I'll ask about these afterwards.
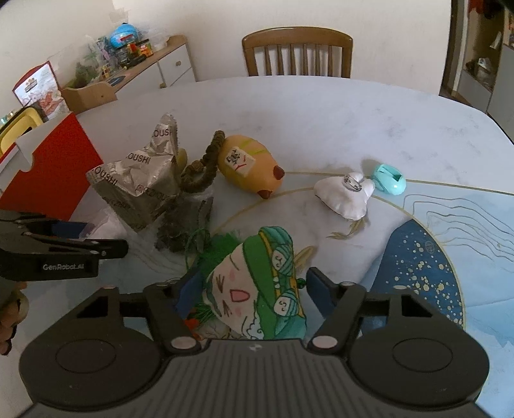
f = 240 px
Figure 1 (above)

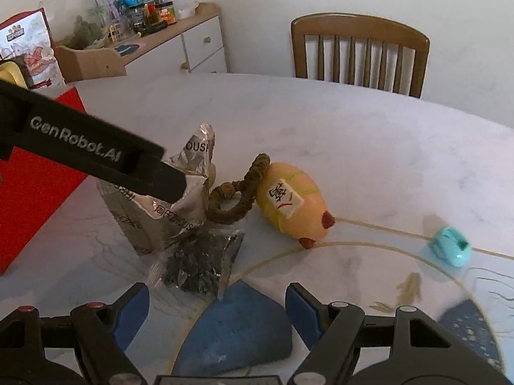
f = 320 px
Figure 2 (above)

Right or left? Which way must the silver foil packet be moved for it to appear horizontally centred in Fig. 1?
right
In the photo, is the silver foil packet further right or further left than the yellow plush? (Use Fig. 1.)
left
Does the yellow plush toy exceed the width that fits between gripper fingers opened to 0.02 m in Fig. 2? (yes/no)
yes
